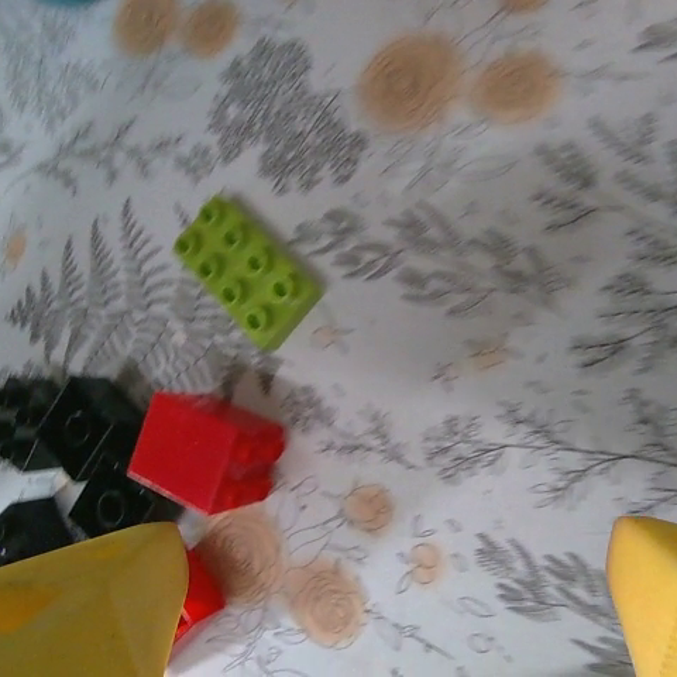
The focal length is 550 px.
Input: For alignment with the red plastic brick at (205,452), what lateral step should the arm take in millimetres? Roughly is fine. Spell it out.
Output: left by sixty-four millimetres
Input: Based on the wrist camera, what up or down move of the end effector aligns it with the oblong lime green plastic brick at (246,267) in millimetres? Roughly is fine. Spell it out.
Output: up by seven millimetres
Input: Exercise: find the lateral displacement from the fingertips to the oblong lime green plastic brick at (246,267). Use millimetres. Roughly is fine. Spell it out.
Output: left by fifty-six millimetres
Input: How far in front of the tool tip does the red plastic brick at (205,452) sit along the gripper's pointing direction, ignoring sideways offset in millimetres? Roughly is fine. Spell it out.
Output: eighty-four millimetres
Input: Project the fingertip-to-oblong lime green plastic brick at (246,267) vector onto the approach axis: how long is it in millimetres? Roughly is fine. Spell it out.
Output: one hundred thirty-four millimetres
